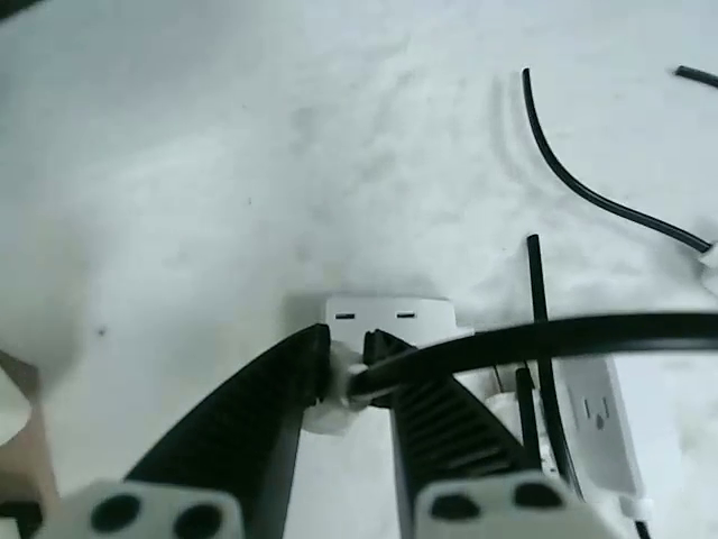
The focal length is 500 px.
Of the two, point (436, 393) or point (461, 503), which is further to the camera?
point (436, 393)

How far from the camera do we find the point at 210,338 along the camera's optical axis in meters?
0.188

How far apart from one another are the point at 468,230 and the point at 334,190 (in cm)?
6.0

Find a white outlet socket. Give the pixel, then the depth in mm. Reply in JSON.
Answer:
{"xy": [388, 314], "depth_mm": 194}

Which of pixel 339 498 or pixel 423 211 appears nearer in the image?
pixel 339 498

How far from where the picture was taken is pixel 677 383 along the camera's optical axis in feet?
0.674

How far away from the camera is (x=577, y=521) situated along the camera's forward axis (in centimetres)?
7.2

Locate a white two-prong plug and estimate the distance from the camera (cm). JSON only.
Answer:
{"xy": [328, 413], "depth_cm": 12.9}

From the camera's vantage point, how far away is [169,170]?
0.210m

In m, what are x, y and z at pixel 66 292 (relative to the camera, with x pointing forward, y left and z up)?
(0.186, 0.111, -0.008)

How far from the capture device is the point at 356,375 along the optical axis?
119 millimetres

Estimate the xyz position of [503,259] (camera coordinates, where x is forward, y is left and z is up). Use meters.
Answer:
(0.216, -0.057, 0.004)

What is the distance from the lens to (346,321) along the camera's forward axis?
191mm

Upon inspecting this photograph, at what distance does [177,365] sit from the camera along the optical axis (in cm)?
18.3

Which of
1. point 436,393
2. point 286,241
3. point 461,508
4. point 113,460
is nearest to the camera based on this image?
point 461,508

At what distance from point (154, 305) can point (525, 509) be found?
15.6cm

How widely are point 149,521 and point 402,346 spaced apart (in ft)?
0.231

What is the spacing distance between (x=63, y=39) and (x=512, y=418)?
0.812ft

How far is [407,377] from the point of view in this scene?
10.4cm
